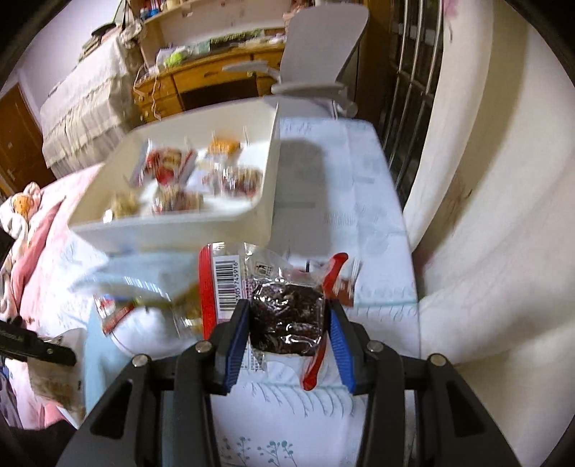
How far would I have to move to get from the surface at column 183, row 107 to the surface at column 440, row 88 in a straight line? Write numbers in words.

One hundred thirty-eight centimetres

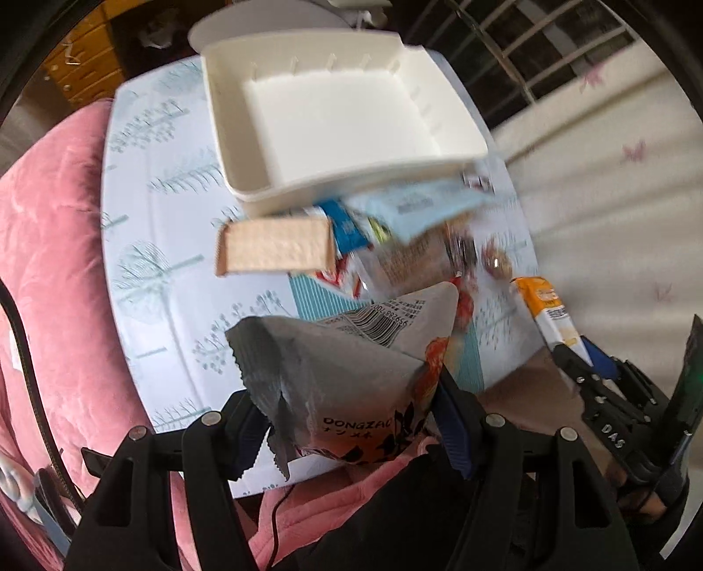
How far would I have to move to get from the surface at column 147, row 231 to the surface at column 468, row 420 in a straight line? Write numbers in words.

Thirty-three centimetres

